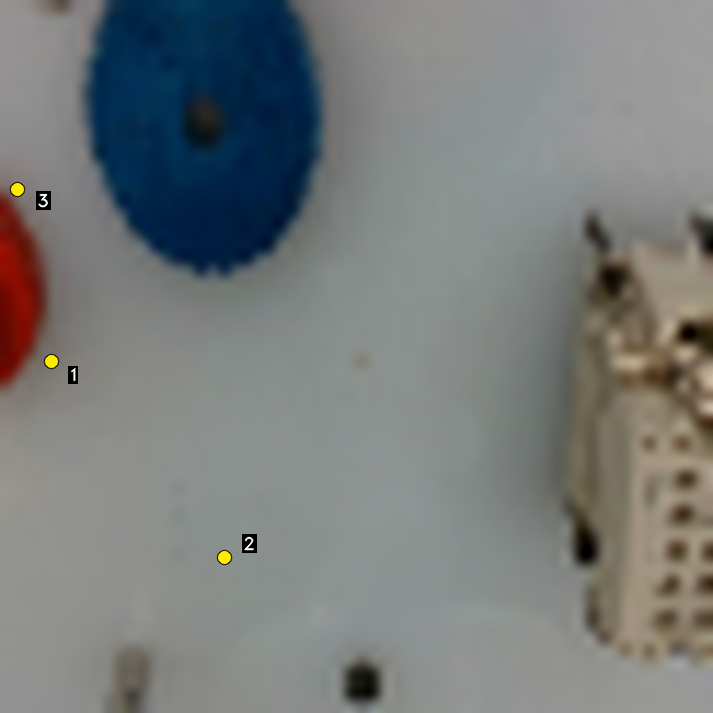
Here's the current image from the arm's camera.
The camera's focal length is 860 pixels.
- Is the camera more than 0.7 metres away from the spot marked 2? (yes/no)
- no
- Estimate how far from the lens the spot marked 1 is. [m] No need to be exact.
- around 0.29 metres
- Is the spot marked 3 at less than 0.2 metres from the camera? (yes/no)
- no
